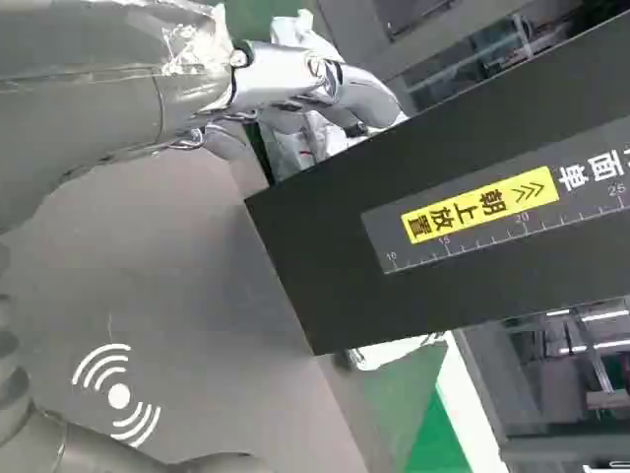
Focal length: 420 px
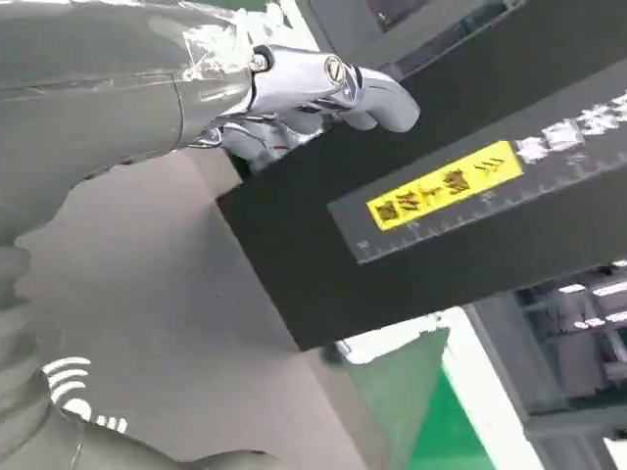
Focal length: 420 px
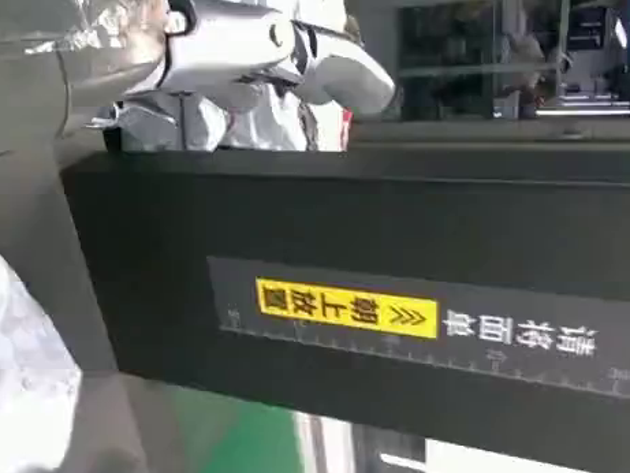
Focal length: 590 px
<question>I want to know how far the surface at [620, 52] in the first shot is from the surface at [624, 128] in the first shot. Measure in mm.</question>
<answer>The direct distance between the surface at [620, 52] in the first shot and the surface at [624, 128] in the first shot works out to 38 millimetres.</answer>
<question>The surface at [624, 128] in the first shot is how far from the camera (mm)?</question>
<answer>From where the picture was taken, the surface at [624, 128] in the first shot is about 221 millimetres away.</answer>
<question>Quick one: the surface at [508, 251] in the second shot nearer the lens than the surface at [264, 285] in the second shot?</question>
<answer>yes</answer>
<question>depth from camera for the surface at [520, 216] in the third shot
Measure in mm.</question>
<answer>As far as I can tell, the surface at [520, 216] in the third shot is 240 millimetres from the camera.</answer>
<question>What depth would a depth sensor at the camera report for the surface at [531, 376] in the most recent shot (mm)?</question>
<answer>The surface at [531, 376] in the most recent shot lies at roughly 270 millimetres from the camera.</answer>
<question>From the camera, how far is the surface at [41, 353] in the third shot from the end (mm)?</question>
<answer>The surface at [41, 353] in the third shot from the end sits 186 millimetres from the camera.</answer>
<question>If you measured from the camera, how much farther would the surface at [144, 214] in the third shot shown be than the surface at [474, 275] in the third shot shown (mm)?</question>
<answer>The camera's distance to the surface at [144, 214] in the third shot shown is greater than its distance to the surface at [474, 275] in the third shot shown by 51 millimetres.</answer>
